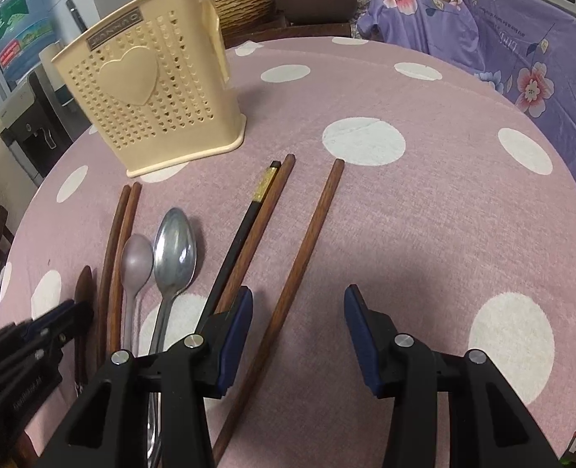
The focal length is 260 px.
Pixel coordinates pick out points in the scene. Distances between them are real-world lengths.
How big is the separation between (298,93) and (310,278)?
8.70 inches

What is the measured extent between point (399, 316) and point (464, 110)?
0.787 ft

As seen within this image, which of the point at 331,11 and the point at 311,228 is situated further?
the point at 331,11

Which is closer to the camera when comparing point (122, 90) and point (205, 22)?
point (205, 22)

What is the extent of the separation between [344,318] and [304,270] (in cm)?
3.6

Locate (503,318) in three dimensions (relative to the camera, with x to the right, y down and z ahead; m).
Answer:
(0.118, 0.048, 0.099)

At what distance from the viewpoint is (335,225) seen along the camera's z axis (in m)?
0.154

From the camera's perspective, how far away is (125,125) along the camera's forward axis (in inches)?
7.07

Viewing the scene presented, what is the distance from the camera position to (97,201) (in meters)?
0.222

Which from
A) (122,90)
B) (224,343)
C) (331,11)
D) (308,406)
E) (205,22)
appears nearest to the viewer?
(224,343)

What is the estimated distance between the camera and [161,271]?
140 millimetres

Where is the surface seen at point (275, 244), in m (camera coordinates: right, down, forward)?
(-0.007, 0.006, 0.154)

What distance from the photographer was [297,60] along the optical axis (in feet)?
1.080

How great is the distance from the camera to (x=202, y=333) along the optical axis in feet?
0.278

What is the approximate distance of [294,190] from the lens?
0.175m

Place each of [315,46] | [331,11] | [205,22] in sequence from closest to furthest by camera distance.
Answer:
[205,22], [315,46], [331,11]

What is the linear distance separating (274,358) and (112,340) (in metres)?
0.111

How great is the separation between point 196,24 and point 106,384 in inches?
7.76

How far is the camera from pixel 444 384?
6.1cm

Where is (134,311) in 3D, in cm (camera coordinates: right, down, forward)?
(-10.1, 5.1, 14.2)

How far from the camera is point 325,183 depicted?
172 mm

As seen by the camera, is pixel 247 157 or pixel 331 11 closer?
pixel 247 157

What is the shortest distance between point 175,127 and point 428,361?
0.758ft
